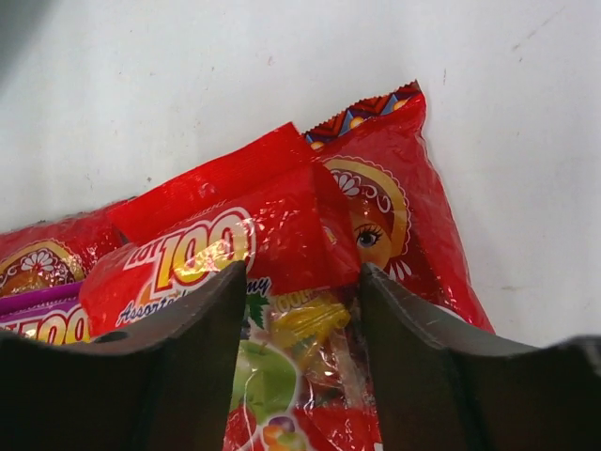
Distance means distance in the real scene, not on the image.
The spot at pixel (x=36, y=70) and the spot at pixel (x=317, y=60) sit about 0.292 meters from each other.
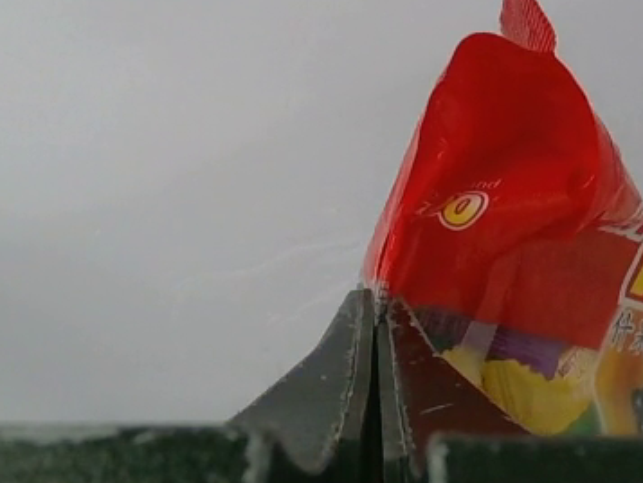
The spot at pixel (x=503, y=255) and the spot at pixel (x=137, y=395) sit about 0.553 meters from each other.
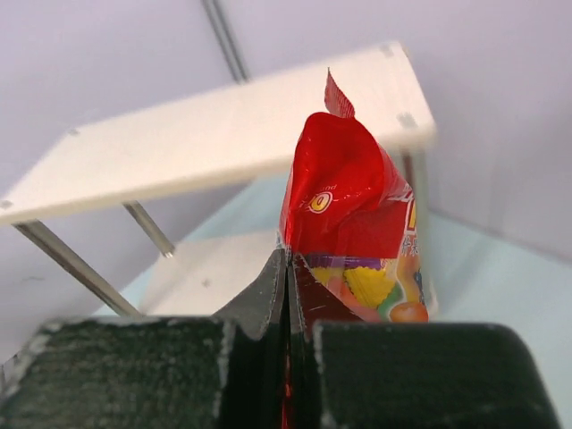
The spot at pixel (x=226, y=338) and the spot at pixel (x=189, y=164) sit about 0.340 meters from each other.
